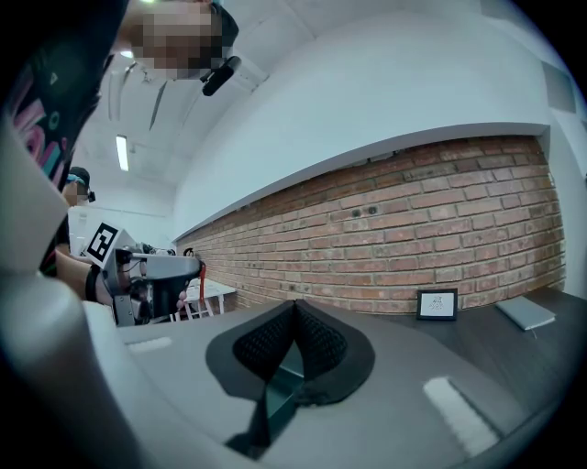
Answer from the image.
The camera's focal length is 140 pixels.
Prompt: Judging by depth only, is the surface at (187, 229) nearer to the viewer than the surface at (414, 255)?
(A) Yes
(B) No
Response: B

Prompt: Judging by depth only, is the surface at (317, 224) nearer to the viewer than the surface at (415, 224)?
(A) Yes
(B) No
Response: B

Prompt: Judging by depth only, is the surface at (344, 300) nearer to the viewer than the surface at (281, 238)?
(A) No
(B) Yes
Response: B

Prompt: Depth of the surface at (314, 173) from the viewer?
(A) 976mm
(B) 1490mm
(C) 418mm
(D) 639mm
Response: D

